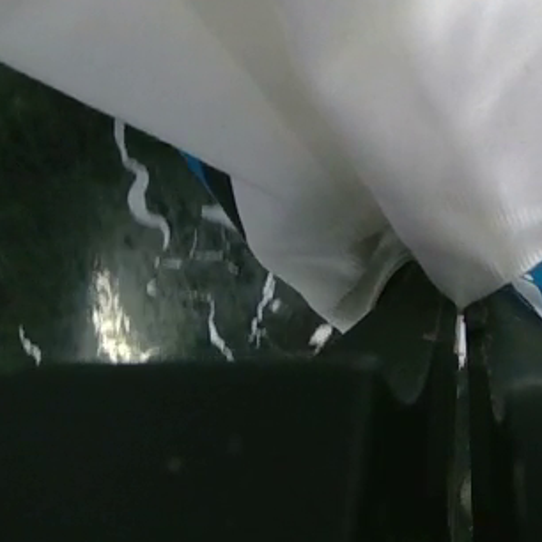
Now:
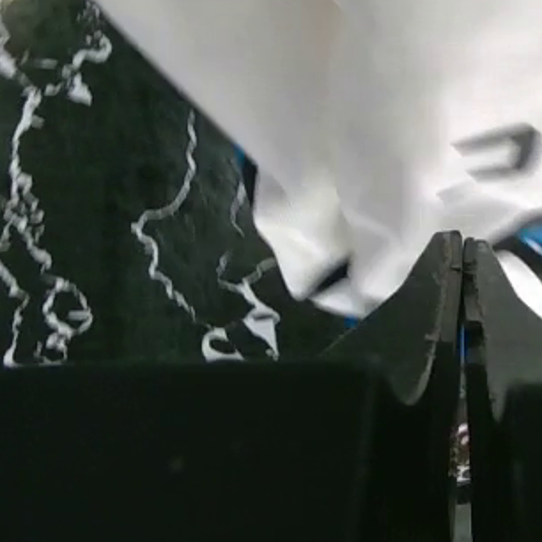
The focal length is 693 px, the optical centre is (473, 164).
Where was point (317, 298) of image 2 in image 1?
hidden
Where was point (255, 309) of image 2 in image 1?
hidden
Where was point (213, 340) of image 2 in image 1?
hidden
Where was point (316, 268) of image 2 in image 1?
hidden
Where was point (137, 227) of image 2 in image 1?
hidden
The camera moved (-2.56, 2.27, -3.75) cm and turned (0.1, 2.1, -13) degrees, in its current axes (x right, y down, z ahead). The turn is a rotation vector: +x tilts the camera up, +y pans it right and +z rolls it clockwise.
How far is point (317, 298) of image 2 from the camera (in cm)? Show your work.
Match in image 1: hidden, so can't triangulate
Estimated depth ≈ 21.0 cm
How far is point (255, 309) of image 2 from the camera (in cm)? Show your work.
Match in image 1: hidden, so can't triangulate
Estimated depth ≈ 22.0 cm
